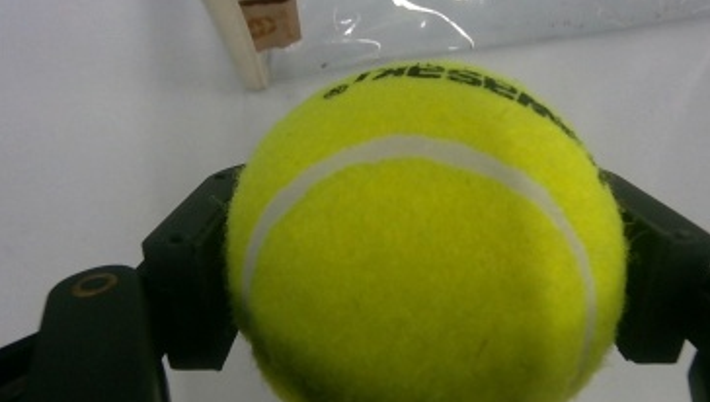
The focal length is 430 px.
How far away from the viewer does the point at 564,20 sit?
175mm

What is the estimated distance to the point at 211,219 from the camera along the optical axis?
0.268 ft

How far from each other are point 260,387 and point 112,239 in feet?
0.301

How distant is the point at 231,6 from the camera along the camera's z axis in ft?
0.404

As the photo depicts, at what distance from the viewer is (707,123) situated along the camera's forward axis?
169mm

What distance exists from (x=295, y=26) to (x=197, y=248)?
0.329 ft

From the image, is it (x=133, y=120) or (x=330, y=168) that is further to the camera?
(x=133, y=120)

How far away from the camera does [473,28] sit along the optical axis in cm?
17.9

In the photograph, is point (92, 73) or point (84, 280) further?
point (92, 73)

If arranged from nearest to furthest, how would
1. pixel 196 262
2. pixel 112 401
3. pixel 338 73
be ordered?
pixel 112 401 < pixel 196 262 < pixel 338 73

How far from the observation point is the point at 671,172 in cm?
17.1

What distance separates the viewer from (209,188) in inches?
3.69

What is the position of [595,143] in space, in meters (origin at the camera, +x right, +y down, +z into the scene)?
(0.103, -0.025, 0.174)

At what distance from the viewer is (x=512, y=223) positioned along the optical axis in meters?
0.057

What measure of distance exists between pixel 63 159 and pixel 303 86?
0.111 m

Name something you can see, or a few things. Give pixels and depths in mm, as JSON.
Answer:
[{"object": "ball", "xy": [424, 258], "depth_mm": 57}]

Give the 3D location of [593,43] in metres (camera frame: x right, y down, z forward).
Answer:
(0.102, -0.067, 0.174)
